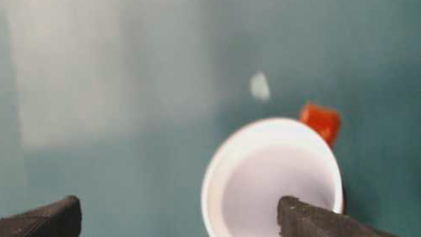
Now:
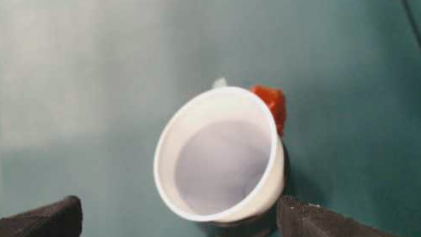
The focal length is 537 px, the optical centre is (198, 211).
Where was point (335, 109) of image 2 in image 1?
[384, 116]
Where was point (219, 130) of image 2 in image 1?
[268, 155]
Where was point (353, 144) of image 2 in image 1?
[402, 157]
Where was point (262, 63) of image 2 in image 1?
[305, 58]
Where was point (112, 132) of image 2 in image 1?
[142, 132]
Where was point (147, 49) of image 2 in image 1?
[176, 36]
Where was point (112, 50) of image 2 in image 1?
[138, 35]
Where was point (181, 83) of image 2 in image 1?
[215, 78]
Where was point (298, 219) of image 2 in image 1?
on the gripper
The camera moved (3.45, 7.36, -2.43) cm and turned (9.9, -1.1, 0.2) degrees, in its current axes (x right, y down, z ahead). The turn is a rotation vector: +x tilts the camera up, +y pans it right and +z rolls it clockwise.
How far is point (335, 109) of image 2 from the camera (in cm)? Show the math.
In image 1: (384, 116)
Lens distortion: small
Without the rotation = (384, 116) rotated by (-9.9, 1.1, -0.2) degrees = (392, 209)
Disparity in y = 209 - 109 = 100 px
Pixels from centre = 209 - 211 = -2 px
Depth = (focal length * move down - pixels from centre * move ahead) / disparity = (537 * 7.36 - (-2) * (-2.43)) / 100 = (3952.32 - 4.86) / 100 = 3947.46 / 100 = 39.5 cm
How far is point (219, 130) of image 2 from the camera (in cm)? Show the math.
In image 1: (268, 155)
Lens distortion: small
Without the rotation = (268, 155) rotated by (-9.9, 1.1, -0.2) degrees = (278, 248)
Disparity in y = 248 - 130 = 118 px
Pixels from centre = 248 - 211 = 37 px
Depth = (focal length * move down - pixels from centre * move ahead) / disparity = (537 * 7.36 - 37 * (-2.43)) / 118 = (3952.32 - (-89.91)) / 118 = 4042.23 / 118 = 34.3 cm
